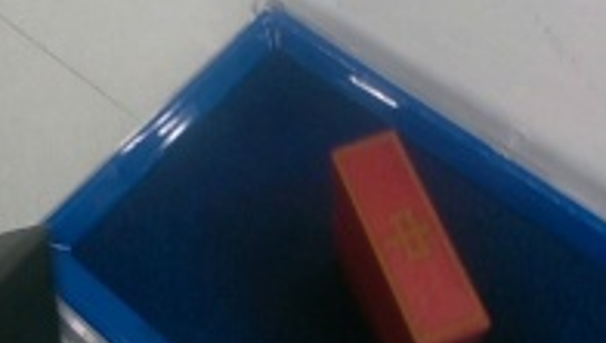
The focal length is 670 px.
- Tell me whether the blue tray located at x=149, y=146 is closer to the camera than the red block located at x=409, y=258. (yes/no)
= No
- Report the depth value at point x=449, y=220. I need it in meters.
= 0.139
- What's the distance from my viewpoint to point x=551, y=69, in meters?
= 0.173
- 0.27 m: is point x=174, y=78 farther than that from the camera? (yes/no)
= No
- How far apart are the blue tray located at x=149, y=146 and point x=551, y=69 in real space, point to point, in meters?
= 0.103
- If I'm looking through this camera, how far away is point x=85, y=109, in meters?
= 0.175
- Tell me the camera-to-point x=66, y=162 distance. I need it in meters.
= 0.168
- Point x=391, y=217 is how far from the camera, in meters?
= 0.097
